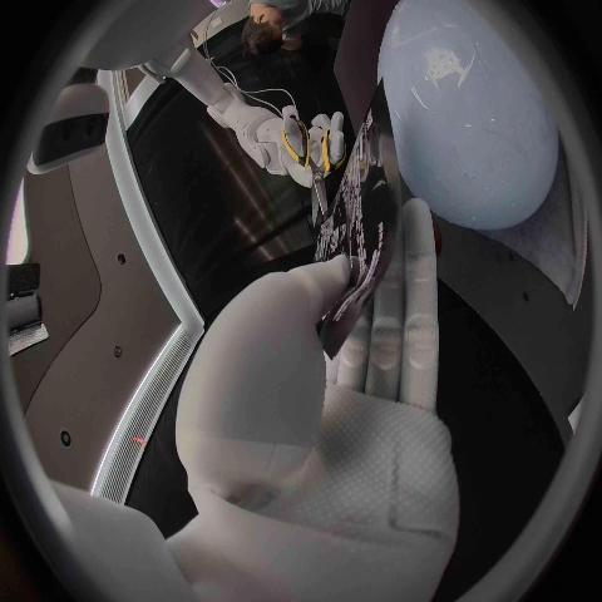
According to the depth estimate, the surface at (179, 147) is 90.4 centimeters from the camera.
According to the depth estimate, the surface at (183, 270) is 128.3 centimeters from the camera.
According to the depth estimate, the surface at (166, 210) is 106.9 centimeters from the camera.
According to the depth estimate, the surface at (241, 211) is 115.9 centimeters from the camera.
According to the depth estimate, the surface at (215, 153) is 97.6 centimeters from the camera.
